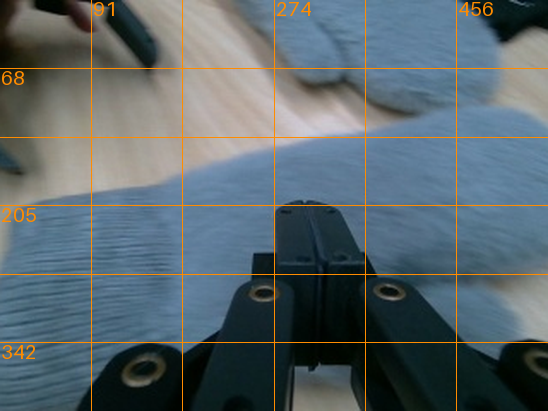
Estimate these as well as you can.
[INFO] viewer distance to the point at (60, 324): 0.140 m
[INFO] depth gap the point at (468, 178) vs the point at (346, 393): 0.028 m
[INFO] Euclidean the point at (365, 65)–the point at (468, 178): 0.082 m
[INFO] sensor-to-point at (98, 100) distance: 0.219 m
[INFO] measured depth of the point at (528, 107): 0.200 m
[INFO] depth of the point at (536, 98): 0.203 m
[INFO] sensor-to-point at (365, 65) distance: 0.194 m
